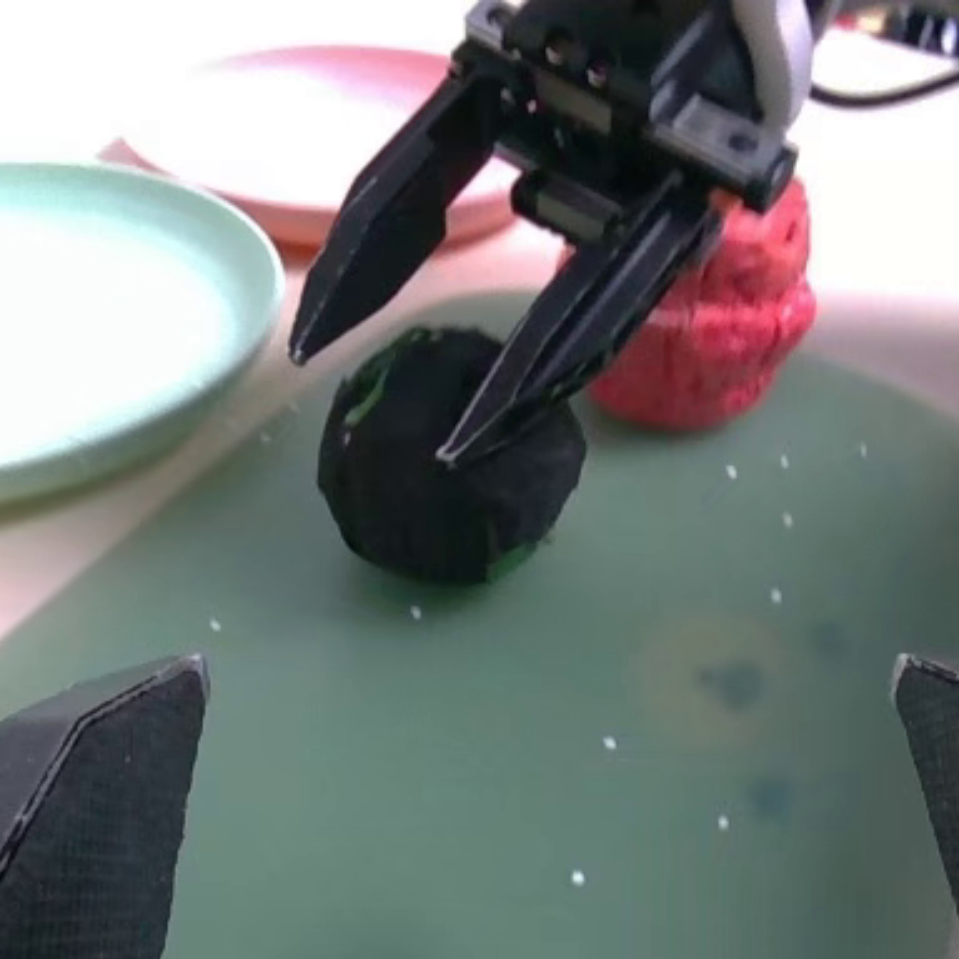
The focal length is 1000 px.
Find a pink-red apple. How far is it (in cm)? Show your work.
Position in the image: (707, 339)
Opposite edges: (647, 427), (809, 226)
Size in pixels = sqrt((809 - 647)**2 + (427 - 226)**2) = 258 px
True size ~ 6.8 cm
Distance from the camera = focal length * true size / size in pixels = 1000 * 6.8 / 258 = 26.4 cm
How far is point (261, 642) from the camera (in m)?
0.231
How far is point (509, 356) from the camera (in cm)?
20.2
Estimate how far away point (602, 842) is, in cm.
19.7
